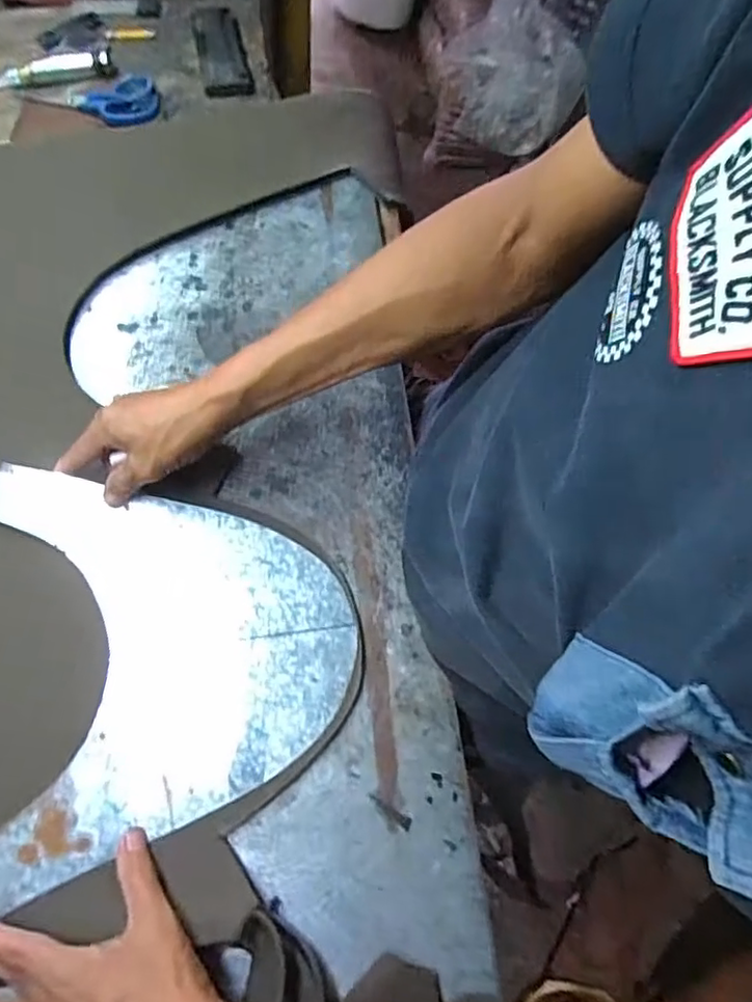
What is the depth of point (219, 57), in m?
0.735
